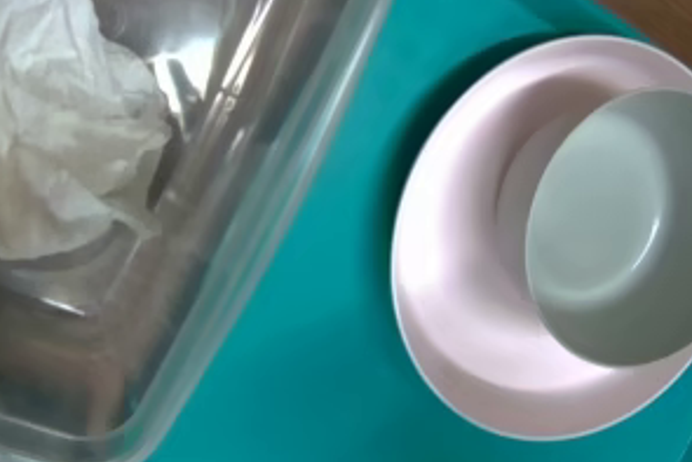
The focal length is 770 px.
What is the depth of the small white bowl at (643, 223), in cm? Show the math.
Actual size ≈ 12.1 cm
Edge pixels: (643, 90), (643, 364)
Size in pixels = 364 − 90 = 274 px
Distance = focal length × actual size ÷ size in pixels = 770 × 12.1 ÷ 274 = 34.0 cm
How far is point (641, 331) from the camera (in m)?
0.348
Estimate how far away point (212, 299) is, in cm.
21.6
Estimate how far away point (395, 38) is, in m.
0.319
